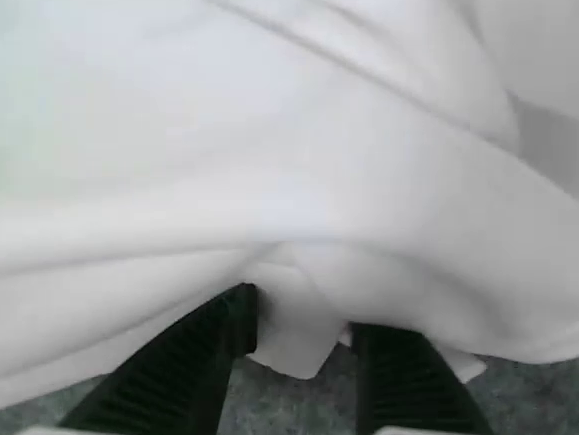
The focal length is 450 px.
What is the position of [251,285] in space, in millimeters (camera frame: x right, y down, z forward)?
(-12, 22, 142)

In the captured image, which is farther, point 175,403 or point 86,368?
point 86,368

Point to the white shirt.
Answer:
(258, 166)

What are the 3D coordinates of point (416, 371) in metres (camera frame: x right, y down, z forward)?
(0.032, 0.038, 0.112)

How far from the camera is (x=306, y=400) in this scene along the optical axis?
124 mm

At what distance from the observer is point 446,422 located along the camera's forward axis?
0.10 meters

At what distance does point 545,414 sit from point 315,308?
0.07 metres

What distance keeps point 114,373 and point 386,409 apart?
6.3cm

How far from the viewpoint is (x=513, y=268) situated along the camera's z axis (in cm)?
13.2

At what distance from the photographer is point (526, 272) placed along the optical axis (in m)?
0.13

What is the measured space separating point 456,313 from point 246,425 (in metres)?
0.07

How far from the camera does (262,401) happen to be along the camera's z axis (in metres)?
0.12

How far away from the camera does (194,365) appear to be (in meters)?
0.11

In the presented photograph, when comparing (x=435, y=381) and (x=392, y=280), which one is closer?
(x=435, y=381)

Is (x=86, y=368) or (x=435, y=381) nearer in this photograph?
(x=435, y=381)

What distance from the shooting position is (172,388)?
4.08 inches

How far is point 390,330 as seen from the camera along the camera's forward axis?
0.13 meters
